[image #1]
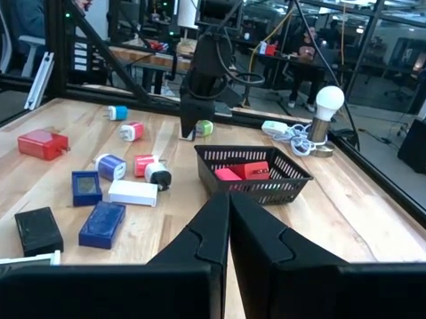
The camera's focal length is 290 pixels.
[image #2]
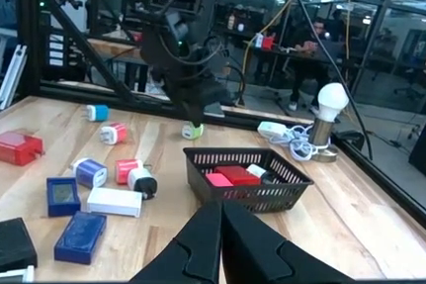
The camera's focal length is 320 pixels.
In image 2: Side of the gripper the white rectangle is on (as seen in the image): left
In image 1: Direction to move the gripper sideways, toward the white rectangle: left.
